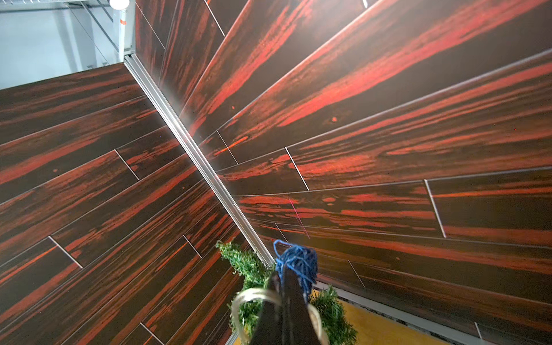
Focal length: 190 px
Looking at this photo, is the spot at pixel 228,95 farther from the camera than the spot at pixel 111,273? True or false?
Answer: false
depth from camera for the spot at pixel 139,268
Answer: 0.616 m
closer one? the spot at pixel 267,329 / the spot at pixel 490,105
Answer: the spot at pixel 267,329
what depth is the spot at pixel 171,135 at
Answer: 0.737 m
